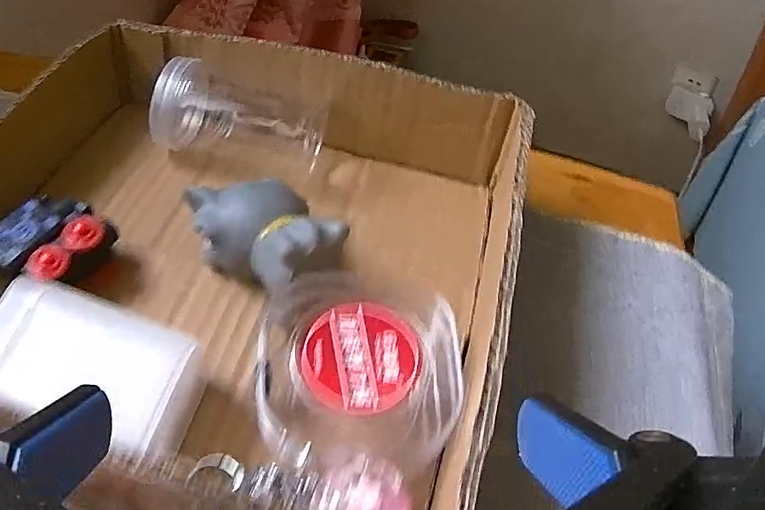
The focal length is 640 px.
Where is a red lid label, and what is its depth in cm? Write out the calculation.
Location: (360, 362)
Edge pixels: (299, 358), (420, 358)
Apparent size = 420 - 299 = 121 px
Physical size ≈ 4.3 cm
Depth = focal length * physical size / apparent size = 640 * 4.3 / 121 = 22.7 cm
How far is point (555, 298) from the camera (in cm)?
32.0
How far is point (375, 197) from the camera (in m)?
0.348
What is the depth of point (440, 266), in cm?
31.4
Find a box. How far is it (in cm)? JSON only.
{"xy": [421, 162], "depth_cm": 36.2}
